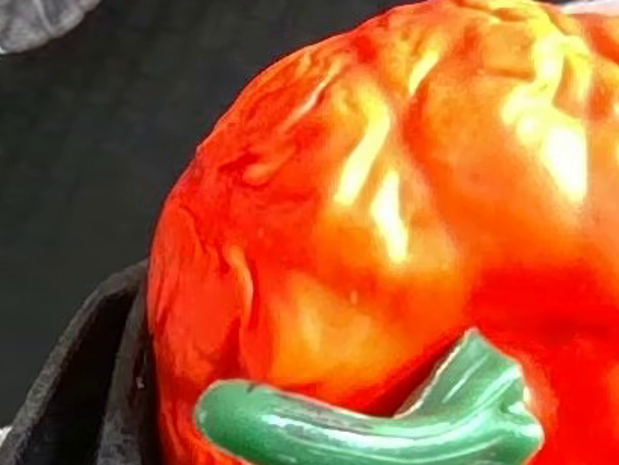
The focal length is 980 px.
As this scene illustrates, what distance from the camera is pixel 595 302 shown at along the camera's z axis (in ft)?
0.259

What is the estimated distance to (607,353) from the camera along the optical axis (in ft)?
0.262

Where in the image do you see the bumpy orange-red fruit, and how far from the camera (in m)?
[510,333], 0.082 m

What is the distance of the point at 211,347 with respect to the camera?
0.087 meters

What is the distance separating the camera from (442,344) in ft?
0.272

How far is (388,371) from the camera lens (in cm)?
8.3

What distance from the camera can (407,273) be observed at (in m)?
0.081

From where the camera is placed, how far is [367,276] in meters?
0.081
